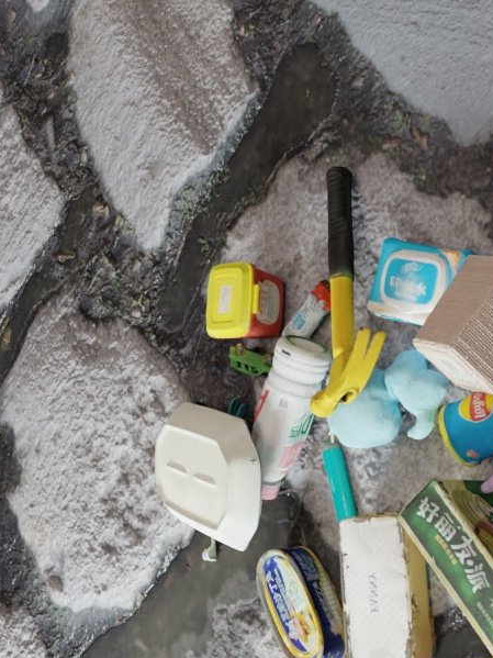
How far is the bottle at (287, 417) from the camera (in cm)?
120.1
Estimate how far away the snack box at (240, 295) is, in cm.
124.4
